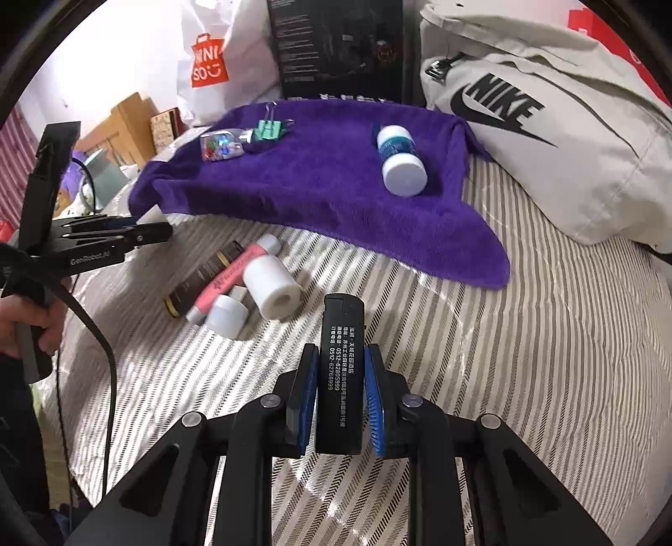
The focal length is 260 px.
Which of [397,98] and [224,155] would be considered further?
[397,98]

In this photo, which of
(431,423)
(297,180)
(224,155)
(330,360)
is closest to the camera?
(431,423)

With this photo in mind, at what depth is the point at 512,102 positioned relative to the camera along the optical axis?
16.1 centimetres

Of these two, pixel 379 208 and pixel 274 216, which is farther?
pixel 274 216

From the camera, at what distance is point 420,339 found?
0.147m

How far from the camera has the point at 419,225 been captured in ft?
0.486

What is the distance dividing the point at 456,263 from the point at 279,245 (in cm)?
12.6

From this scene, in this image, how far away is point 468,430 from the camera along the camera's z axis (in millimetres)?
64

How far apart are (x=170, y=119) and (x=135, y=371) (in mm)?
806

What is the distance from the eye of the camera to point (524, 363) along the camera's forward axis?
0.129m

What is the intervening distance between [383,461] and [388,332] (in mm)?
75

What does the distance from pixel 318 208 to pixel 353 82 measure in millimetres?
290

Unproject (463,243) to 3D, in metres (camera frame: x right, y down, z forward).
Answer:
(0.075, -0.026, 0.147)

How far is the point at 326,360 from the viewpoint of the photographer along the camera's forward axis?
11.3cm

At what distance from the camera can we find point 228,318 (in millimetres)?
145

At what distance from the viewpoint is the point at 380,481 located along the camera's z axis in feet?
0.344

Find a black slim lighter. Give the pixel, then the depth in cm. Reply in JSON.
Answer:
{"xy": [341, 370], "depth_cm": 11.0}

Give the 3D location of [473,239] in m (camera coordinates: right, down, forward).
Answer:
(0.083, -0.029, 0.146)
